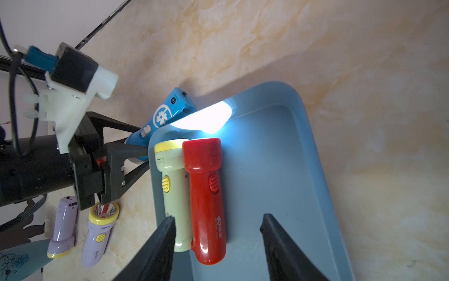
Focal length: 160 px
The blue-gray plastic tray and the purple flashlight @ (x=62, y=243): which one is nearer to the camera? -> blue-gray plastic tray
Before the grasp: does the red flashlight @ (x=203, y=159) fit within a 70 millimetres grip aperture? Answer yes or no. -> Yes.
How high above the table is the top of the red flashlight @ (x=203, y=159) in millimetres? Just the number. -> 46
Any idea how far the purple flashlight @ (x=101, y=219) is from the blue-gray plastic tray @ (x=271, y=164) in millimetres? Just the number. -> 300
